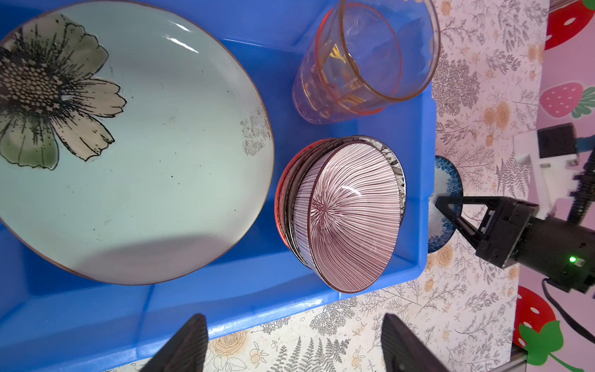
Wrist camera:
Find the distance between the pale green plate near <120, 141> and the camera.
Somewhere near 189 millimeters.
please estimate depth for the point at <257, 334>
That's 280 millimeters.
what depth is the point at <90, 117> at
Approximately 180 millimeters.
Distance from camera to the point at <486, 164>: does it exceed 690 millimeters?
Nope
